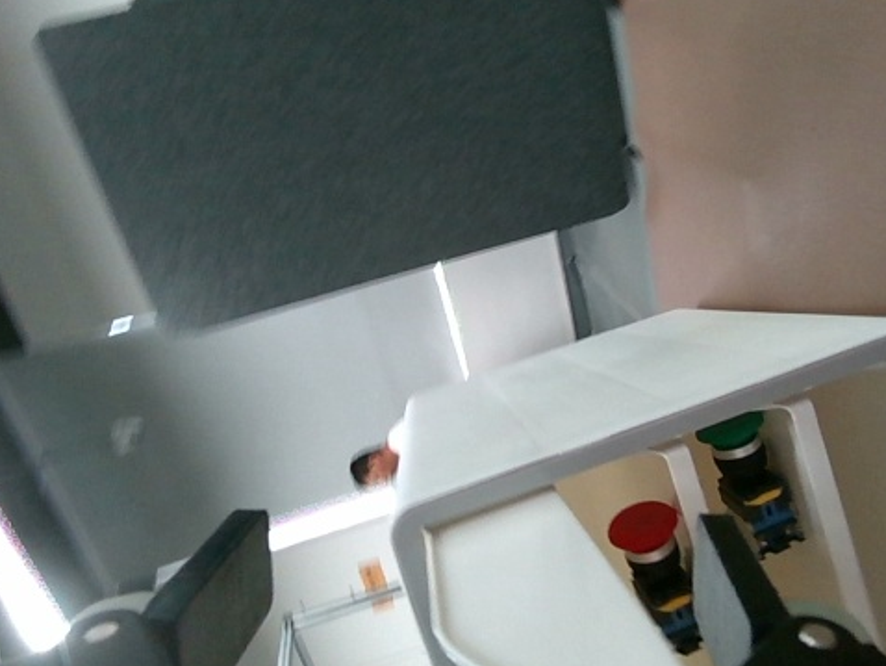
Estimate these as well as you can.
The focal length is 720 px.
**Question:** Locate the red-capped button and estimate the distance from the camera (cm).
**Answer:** x=645, y=529, 37.7cm

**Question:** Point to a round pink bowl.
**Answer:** I can't answer that: there isn't a round pink bowl in the photo.

